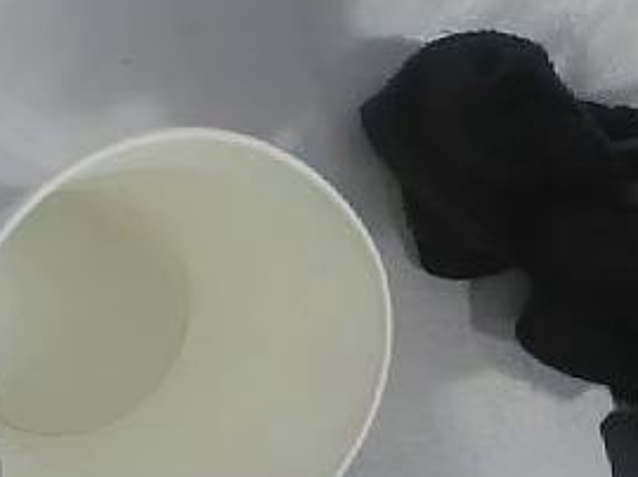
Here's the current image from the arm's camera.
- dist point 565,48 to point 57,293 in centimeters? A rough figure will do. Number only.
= 15
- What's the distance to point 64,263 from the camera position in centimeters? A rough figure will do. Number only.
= 26
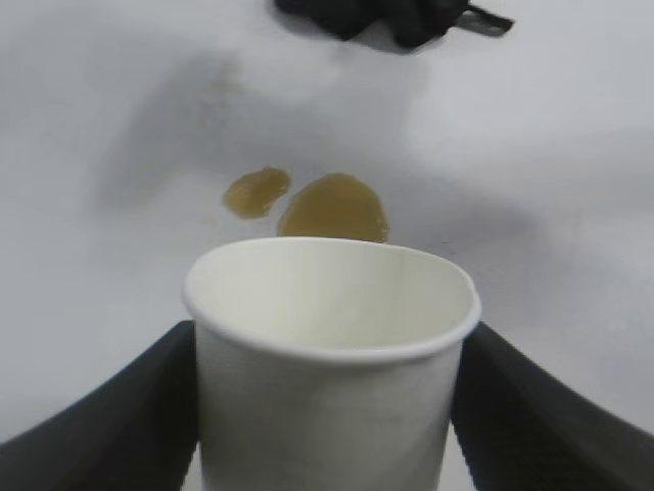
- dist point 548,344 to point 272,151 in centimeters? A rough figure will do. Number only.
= 17
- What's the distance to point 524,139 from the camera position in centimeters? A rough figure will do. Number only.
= 31
